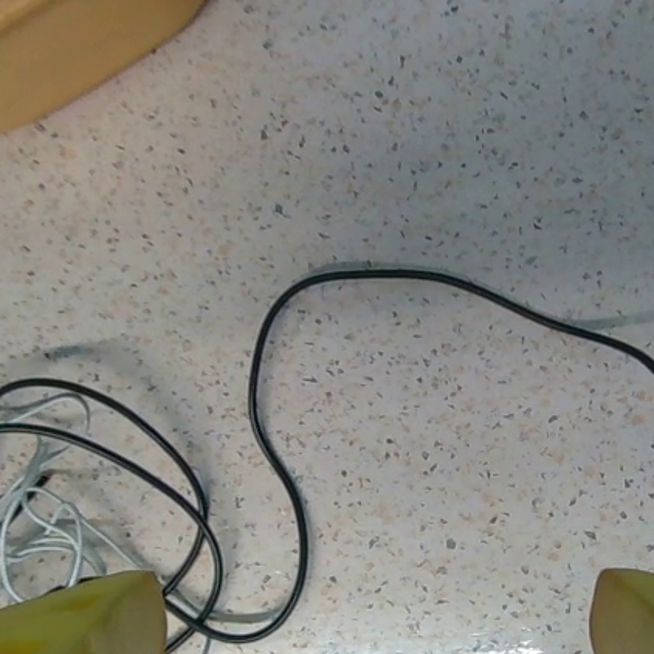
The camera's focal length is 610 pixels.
**Question:** Is the yellow tray at (27, 56) further left than the gripper is?
**Answer:** Yep

**Question:** Tell me the along-axis distance from the gripper's tips to the yellow tray at (27, 56).
**Answer:** Around 166 mm

**Question:** image from the wrist: is it up or down to get on the yellow tray at (27, 56)
**Answer:** Up

